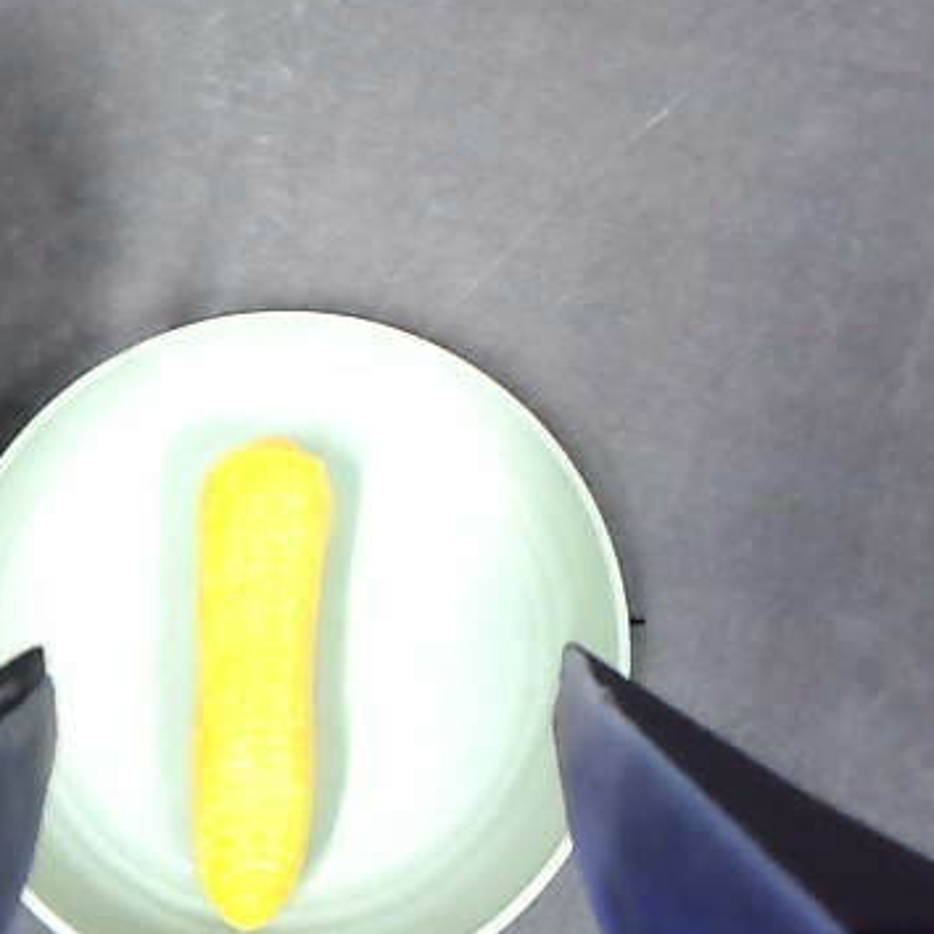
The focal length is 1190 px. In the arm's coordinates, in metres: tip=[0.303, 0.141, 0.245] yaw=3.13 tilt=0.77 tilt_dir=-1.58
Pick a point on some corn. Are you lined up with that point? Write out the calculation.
Corn: pixel (265, 674)
Where the gripper would land if it went straight down: (300, 836)
Error right in the picture ≈ -0.010 m
Error up in the picture ≈ 0.041 m
Picture right, in the arm's axes = (cos(yaw), sin(yaw)) = (cos(3.13), sin(3.13)) = (-1.000, 0.012)
Picture up, in the arm's axes = (-sin(yaw), cos(yaw)) = (-0.012, -1.000)
Move = error right × picture right + error up × picture up = -0.010 × (-1.000, 0.012) + 0.041 × (-0.012, -1.000) = (0.010, -0.041) m
Target = tip + move = (0.303, 0.141) + (0.010, -0.041) = (0.313, 0.100) m
Length of the move = √(0.010² + (-0.041)²) = 0.042 m
Lined up (within 0.02 m)? 0.042 ≥ 0.02, so no
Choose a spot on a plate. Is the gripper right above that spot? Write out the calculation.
Plate: pixel (499, 505)
Where the gripper would land if it went straight down: (300, 836)
Error right in the picture ≈ 0.061 m
Error up in the picture ≈ 0.100 m
Picture right, in the arm's axes = (cos(yaw), sin(yaw)) = (cos(3.13), sin(3.13)) = (-1.000, 0.012)
Picture up, in the arm's axes = (-sin(yaw), cos(yaw)) = (-0.012, -1.000)
Move = error right × picture right + error up × picture up = 0.061 × (-1.000, 0.012) + 0.100 × (-0.012, -1.000) = (-0.062, -0.099) m
Target = tip + move = (0.303, 0.141) + (-0.062, -0.099) = (0.241, 0.042) m
Length of the move = √((-0.062)² + (-0.099)²) = 0.117 m
Lined up (within 0.02 m)? 0.117 ≥ 0.02, so no
